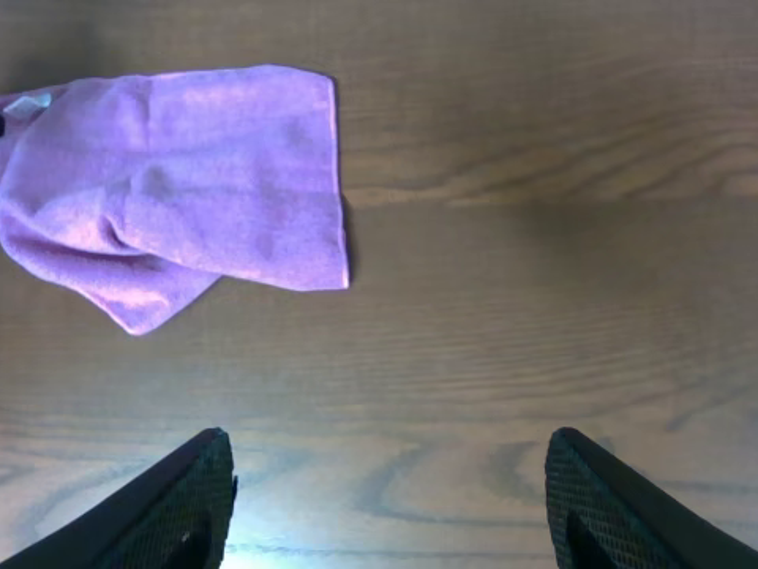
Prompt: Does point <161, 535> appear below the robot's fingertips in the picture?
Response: Yes

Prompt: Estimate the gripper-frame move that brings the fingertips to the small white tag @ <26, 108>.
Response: 282 mm to the left; 30 mm up; 343 mm forward

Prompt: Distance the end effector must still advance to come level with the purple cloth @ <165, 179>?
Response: About 287 mm

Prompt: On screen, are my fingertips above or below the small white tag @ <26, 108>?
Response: Below

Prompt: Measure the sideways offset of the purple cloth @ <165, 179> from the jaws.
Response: 157 mm to the left

